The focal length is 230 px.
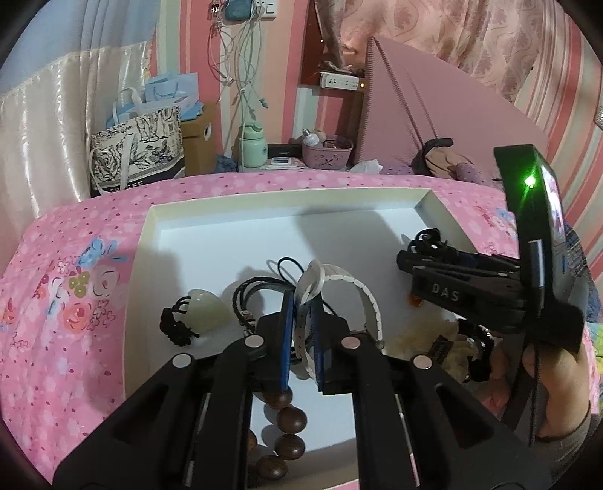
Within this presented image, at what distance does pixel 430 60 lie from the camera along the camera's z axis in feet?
2.039

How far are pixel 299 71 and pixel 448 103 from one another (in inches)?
26.13

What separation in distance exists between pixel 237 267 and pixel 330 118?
34.33 inches

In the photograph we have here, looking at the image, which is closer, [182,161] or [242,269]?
[242,269]

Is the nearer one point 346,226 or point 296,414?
point 296,414

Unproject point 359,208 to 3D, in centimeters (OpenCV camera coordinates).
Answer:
(6.7, -3.7, 26.2)

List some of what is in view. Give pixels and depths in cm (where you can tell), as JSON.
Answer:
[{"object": "pale green stone pendant", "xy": [205, 309], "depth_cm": 15.6}, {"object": "black braided bracelet", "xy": [245, 296]}, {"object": "white tray", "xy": [143, 264], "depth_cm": 16.2}, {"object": "white strap bracelet", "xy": [365, 297]}, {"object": "printed tote bag", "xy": [136, 151], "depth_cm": 39.0}]

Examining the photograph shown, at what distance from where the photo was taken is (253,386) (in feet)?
0.202

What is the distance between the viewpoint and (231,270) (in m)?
0.194

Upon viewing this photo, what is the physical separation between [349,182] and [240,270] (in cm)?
17.9

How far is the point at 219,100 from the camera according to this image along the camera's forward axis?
0.712 m

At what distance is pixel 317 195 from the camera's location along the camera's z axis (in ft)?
0.770

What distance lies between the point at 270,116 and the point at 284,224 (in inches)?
29.14

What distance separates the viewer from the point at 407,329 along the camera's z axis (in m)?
0.173

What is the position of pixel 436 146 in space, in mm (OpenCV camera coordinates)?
(594, -416, 838)

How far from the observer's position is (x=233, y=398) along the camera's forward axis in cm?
4.9

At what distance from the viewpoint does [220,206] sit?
0.213 m

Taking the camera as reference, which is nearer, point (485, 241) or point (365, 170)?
point (485, 241)
